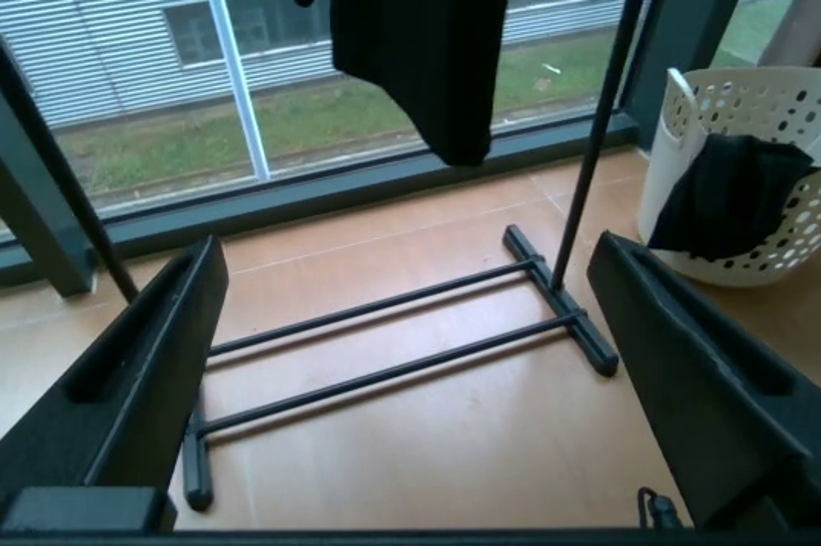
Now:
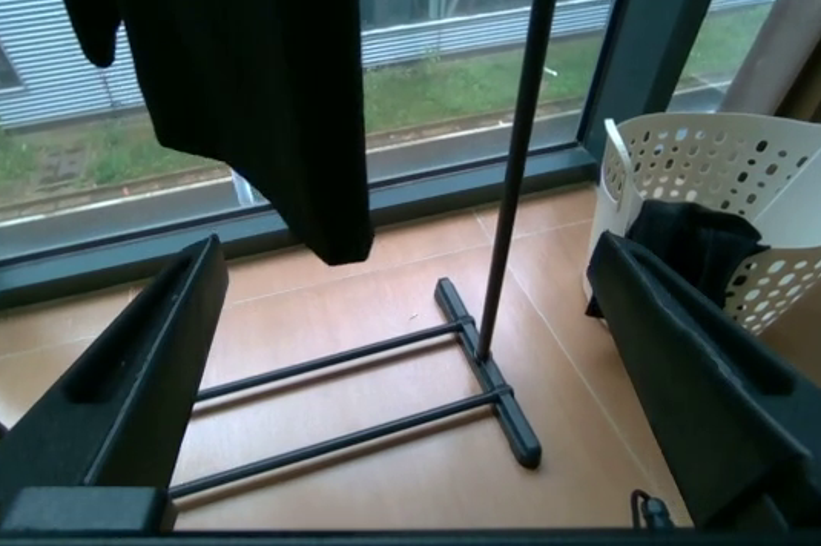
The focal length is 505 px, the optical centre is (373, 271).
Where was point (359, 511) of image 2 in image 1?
[462, 415]
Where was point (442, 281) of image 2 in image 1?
[510, 227]
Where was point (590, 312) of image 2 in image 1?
[651, 246]
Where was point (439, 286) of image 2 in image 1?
[508, 231]
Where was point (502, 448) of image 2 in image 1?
[580, 361]
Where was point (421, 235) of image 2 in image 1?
[482, 192]
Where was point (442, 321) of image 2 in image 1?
[513, 261]
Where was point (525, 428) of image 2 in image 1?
[602, 342]
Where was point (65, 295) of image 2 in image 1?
[164, 249]
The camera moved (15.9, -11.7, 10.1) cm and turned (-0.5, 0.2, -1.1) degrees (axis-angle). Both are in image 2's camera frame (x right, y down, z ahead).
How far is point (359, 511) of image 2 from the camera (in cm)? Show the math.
In image 1: (462, 415)
Lens distortion: small
Corrected for the turn = (462, 415) rotated by (0.5, -0.2, 1.1) degrees = (457, 412)
Disparity in y = 412 - 511 = -99 px
Pixels from centre = 412 - 271 = 141 px
Depth = (focal length × move down - pixels from centre × move ahead) / disparity = (505 × (-11.7) - 141 × 10.1) / (-99) = (-5908.5 - 1424.1) / (-99) = -7332.6 / (-99) = 74.1 cm
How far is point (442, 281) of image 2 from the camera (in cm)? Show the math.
In image 1: (510, 227)
Lens distortion: small
Corrected for the turn = (510, 227) rotated by (0.5, -0.2, 1.1) degrees = (509, 225)
Disparity in x = 509 - 442 = 67 px
Pixels from centre = 509 - 373 = 136 px
Depth = (focal length × move right - pixels from centre × move ahead) / disparity = (505 × 15.9 - 136 × 10.1) / 67 = (8029.5 - 1373.6) / 67 = 6655.9 / 67 = 99.3 cm
